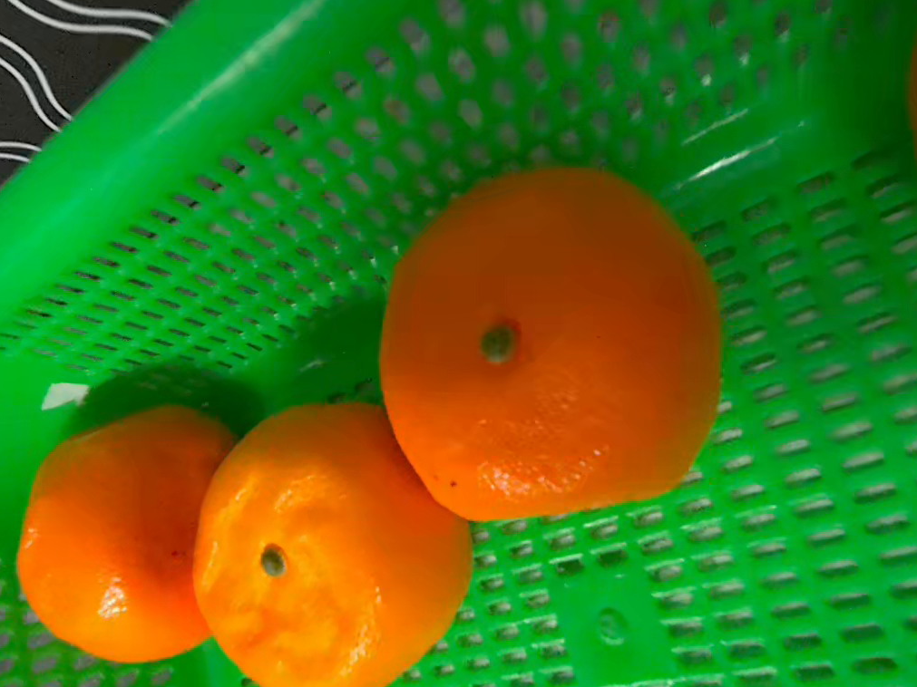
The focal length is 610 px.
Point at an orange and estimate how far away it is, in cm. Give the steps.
Position in the image: (549, 324)
Edge pixels: (381, 362), (718, 322)
Apparent span = sqrt((718 - 381)**2 + (362 - 322)**2) = 339 px
Physical span ~ 6.9 cm
Depth = focal length * physical span / apparent span = 610 * 6.9 / 339 = 12.4 cm
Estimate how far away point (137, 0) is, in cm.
21.3
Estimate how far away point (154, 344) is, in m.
0.19
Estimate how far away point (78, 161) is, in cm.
12.8
